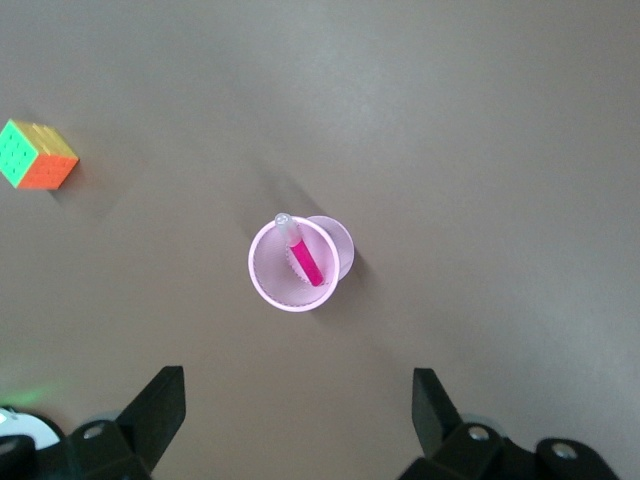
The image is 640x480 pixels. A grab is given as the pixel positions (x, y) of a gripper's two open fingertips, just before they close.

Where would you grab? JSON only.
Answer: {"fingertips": [[325, 247], [347, 233]]}

